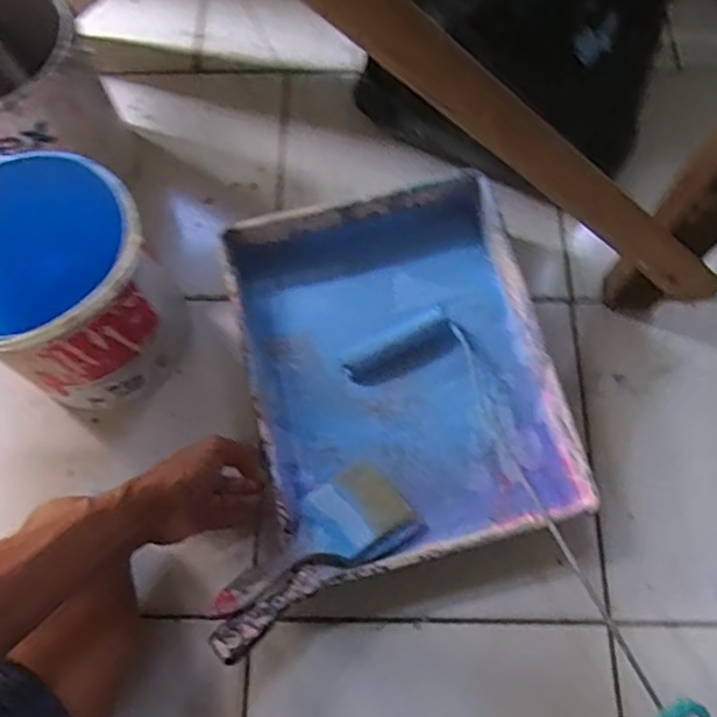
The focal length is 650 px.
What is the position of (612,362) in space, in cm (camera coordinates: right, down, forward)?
(25.7, 0.4, 66.0)

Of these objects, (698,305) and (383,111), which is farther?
(383,111)

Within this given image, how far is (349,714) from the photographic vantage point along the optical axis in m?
0.569

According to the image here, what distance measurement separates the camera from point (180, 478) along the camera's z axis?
48.3 cm

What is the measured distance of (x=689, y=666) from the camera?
57.1 centimetres

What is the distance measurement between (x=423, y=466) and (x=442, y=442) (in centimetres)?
3.0

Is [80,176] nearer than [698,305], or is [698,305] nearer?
[80,176]

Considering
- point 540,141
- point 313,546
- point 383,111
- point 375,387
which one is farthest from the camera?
point 383,111

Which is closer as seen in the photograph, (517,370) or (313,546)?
(313,546)

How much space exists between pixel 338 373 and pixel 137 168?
34.3cm

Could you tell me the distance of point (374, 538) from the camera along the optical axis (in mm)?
567

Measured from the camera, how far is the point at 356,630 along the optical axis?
587mm

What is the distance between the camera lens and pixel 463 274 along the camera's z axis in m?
0.682

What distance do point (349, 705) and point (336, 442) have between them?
23.0 centimetres

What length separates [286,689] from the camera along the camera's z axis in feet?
1.862

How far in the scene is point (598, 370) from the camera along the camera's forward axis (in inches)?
25.99

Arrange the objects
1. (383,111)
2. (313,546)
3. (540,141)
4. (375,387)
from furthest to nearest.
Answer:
(383,111) → (375,387) → (313,546) → (540,141)

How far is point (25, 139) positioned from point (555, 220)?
1.757 ft

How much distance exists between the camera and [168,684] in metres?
0.582

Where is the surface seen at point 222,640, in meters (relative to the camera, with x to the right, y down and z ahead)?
(-0.105, 0.218, 0.504)

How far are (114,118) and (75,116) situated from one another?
71 millimetres

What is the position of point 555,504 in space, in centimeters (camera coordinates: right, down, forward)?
(17.9, 13.3, 59.3)

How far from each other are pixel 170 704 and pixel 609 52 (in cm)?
73.7
